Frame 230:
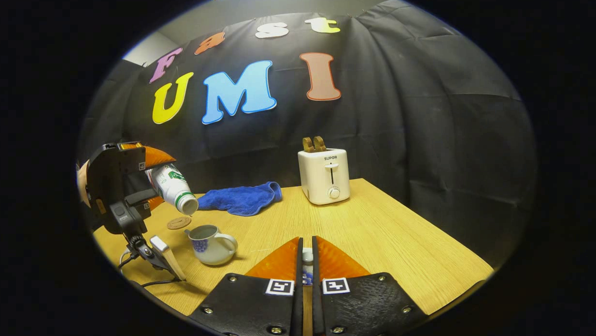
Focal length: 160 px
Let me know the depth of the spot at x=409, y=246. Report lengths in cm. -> Around 17.0 centimeters.
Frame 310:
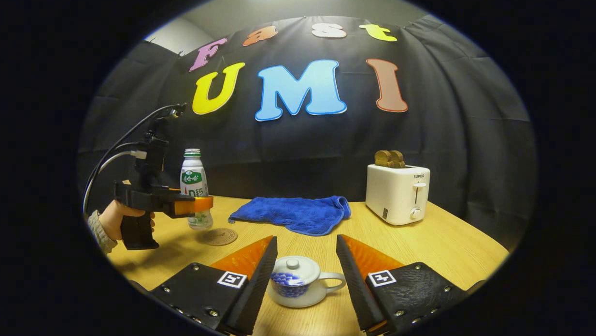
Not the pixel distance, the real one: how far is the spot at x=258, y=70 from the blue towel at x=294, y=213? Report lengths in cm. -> Around 71.8 centimeters.
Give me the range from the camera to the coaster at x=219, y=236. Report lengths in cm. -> Around 31.2 centimeters.
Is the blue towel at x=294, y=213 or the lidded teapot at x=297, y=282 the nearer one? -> The lidded teapot.
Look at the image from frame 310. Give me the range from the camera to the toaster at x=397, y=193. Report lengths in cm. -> Around 31.3 centimeters.
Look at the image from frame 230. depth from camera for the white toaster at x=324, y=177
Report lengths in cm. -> Around 41.1 centimeters.
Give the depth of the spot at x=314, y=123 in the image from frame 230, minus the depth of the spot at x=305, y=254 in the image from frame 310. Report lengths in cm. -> 37.9 centimeters.
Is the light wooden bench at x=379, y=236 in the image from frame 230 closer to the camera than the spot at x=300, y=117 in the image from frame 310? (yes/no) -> Yes.
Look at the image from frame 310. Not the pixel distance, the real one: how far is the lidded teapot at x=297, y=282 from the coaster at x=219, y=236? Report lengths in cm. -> Around 28.8 centimeters.
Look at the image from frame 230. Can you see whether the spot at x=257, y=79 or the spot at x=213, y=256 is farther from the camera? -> The spot at x=257, y=79.
